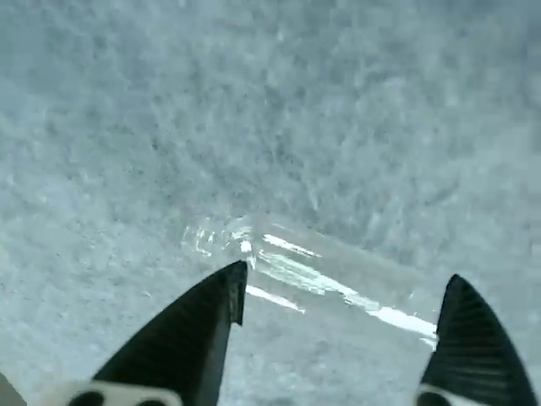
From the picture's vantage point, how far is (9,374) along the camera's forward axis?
262 millimetres

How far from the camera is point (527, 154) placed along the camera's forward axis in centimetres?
15.0

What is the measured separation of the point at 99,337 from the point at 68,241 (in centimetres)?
6.5

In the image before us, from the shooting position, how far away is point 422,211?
16.6cm

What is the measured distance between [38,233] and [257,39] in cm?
15.9

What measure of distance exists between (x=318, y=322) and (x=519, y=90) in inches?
5.44

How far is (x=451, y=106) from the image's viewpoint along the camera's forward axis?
148 mm

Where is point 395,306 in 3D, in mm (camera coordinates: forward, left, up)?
(188, -56, -51)

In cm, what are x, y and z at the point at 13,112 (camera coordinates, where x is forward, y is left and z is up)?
(18.3, 12.8, 4.3)

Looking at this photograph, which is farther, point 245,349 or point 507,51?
point 245,349

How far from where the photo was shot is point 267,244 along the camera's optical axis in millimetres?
186

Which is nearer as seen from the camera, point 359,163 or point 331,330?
point 359,163

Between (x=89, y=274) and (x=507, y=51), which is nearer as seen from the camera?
(x=507, y=51)

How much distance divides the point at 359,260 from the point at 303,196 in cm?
4.2

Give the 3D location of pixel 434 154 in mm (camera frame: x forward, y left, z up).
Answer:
(156, -63, 20)

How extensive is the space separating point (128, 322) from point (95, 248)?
0.050 meters

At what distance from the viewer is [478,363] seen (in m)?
0.084

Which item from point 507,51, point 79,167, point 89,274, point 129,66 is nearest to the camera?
point 507,51

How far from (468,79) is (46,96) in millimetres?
182

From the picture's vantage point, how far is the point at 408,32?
0.463 ft

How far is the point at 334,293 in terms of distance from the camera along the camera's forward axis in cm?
19.1

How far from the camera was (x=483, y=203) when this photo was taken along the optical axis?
160 millimetres

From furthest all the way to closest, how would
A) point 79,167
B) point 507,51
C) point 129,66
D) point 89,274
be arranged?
point 89,274, point 79,167, point 129,66, point 507,51
